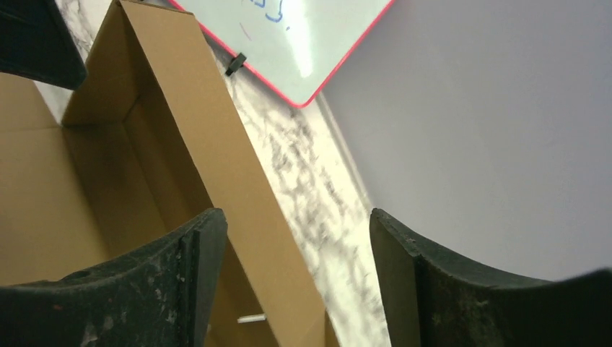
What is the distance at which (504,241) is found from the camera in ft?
1.734

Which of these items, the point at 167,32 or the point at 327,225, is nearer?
the point at 167,32

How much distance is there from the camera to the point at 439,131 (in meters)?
0.549

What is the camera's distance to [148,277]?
0.078 metres

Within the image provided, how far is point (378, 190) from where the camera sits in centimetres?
65.9

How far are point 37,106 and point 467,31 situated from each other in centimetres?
56.8

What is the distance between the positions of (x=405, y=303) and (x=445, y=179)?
520mm

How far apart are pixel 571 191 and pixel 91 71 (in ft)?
1.990

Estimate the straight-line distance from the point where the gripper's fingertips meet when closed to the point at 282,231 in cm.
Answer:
8.6

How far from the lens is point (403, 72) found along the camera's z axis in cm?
56.3

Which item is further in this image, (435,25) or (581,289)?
(435,25)

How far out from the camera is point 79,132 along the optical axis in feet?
1.071

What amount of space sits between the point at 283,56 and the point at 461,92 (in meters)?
0.298

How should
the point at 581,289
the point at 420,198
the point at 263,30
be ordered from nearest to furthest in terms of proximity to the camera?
the point at 581,289 < the point at 263,30 < the point at 420,198

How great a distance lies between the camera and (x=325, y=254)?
51.9cm

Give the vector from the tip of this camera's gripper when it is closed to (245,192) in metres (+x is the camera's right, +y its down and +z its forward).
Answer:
(-0.038, -0.007, 0.068)

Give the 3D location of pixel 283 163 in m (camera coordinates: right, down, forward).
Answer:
(-0.041, -0.021, 0.522)

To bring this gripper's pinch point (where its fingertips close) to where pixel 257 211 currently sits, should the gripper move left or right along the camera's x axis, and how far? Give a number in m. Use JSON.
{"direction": "left", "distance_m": 0.030}

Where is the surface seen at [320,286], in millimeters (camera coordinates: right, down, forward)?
(20, 173, 487)

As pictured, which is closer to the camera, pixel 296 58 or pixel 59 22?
pixel 59 22

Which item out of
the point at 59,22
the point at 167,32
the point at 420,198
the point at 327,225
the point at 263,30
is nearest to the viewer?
the point at 59,22

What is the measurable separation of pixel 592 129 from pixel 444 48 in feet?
0.775

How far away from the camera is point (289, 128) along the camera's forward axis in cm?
56.4

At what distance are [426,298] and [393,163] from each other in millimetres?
563

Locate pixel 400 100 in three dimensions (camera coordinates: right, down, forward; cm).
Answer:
(17.3, -14.0, 58.0)

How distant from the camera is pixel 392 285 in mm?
109

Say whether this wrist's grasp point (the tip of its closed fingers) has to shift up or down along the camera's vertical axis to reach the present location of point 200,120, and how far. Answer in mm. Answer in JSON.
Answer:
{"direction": "up", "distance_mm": 56}
